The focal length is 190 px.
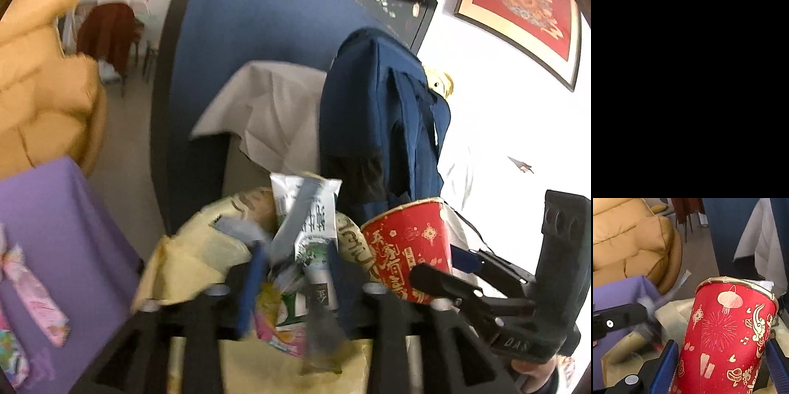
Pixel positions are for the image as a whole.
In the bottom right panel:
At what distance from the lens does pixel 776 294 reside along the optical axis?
299 millimetres

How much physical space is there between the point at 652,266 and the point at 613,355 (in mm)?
473

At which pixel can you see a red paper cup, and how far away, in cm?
[724,353], 9.6 cm

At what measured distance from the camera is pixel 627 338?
26.5 centimetres

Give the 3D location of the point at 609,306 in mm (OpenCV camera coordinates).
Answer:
(-205, 26, 437)

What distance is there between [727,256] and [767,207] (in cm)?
27.3

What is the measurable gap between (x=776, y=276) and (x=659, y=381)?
277 mm

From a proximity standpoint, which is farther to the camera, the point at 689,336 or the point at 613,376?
the point at 613,376

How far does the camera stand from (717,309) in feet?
0.343

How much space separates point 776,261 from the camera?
0.287m

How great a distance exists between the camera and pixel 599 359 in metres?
0.296

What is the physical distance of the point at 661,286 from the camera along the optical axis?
0.743 metres

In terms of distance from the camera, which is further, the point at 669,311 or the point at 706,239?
the point at 706,239

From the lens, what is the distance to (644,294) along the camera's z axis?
492 mm

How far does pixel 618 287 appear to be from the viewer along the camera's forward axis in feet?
1.698

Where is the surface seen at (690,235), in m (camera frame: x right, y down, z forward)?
(-0.028, -0.888, 2.648)

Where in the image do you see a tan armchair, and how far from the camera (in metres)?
(616,245), 1.052 metres

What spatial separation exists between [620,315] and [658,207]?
9.251 ft

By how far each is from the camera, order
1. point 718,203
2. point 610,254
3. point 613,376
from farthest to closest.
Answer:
point 610,254 > point 718,203 > point 613,376
